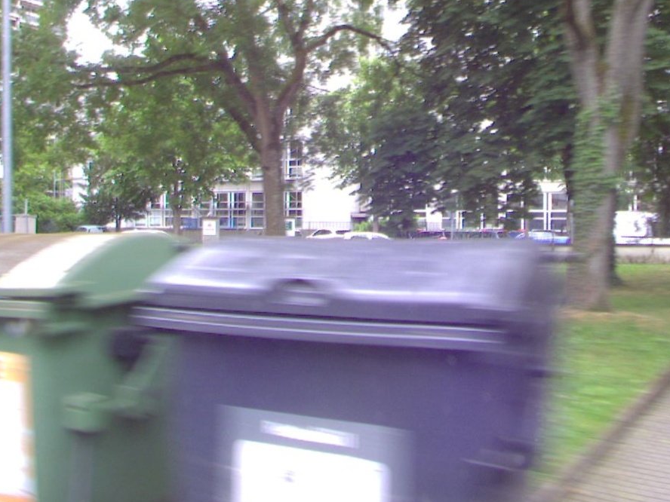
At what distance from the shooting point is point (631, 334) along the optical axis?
29.5ft

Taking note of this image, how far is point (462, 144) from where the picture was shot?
665 inches

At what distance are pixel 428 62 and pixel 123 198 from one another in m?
39.4

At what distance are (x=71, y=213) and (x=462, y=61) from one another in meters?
46.5

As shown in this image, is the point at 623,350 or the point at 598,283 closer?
the point at 623,350

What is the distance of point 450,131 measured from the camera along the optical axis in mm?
18467

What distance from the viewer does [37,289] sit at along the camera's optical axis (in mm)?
2764

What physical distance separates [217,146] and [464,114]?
8995 mm

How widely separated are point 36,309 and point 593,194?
29.8 ft

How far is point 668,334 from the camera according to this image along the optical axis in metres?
9.16

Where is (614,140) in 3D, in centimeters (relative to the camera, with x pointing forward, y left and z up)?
(1033, -403, 153)

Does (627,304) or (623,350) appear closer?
(623,350)

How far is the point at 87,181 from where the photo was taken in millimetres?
67368

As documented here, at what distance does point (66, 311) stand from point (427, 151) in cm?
1653

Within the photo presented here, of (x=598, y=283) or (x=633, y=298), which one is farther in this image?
(x=633, y=298)

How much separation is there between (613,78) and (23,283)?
9.35m

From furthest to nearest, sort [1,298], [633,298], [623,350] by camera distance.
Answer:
[633,298] > [623,350] > [1,298]

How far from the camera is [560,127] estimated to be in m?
14.5

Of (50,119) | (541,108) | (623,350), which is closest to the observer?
(623,350)

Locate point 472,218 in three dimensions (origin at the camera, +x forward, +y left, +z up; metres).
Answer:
(16.93, -3.21, 0.73)

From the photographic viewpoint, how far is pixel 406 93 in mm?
23197

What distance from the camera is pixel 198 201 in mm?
55292

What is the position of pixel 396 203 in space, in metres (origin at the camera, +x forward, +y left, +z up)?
(21.35, -1.82, 1.32)
